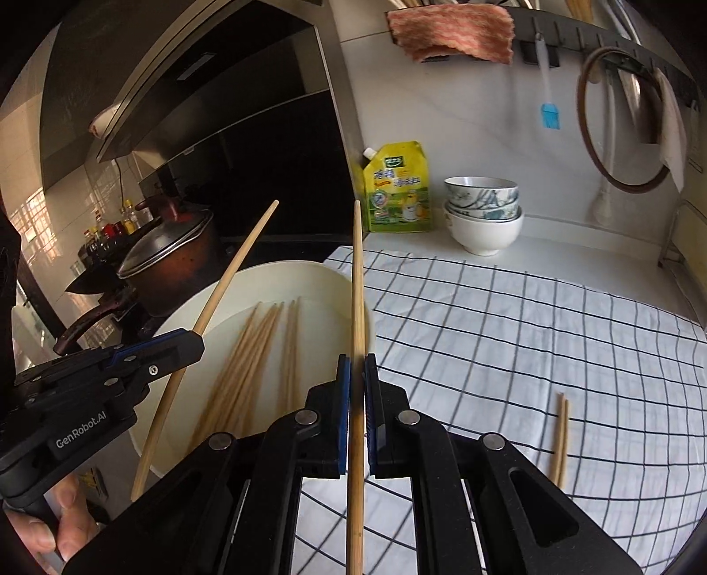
How far away from the viewer does the checked cloth at (x=530, y=336) sit? In cm, please. Roughly is fine. Use a full sentence.
Answer: The checked cloth at (x=530, y=336) lies at roughly 27 cm from the camera.
Is pixel (x=512, y=312) in front of pixel (x=453, y=206), as seen from the camera?
Answer: Yep
Is it more than 20 cm from the camera to pixel (x=293, y=91)?
Answer: Yep
Say the depth of pixel (x=200, y=381). In cm, please. Roughly is fine. Use a full sentence.
Answer: From the viewpoint of this photo, pixel (x=200, y=381) is 28 cm away.
closer to camera: pixel (x=479, y=108) or pixel (x=322, y=470)? Use a full sentence.
Answer: In this photo, of pixel (x=479, y=108) and pixel (x=322, y=470), the one closer to the camera is pixel (x=322, y=470).
Camera distance of pixel (x=539, y=112)? In cm, please. Roughly is fine. Use a full sentence.
Answer: The scene depth at pixel (x=539, y=112) is 29 cm.
How far do you reckon pixel (x=200, y=381) is from the checked cloth at (x=530, y=336)? In cm, please. Roughly is fine. Use a full sentence.
Answer: The distance from pixel (x=200, y=381) to the checked cloth at (x=530, y=336) is 40 cm.
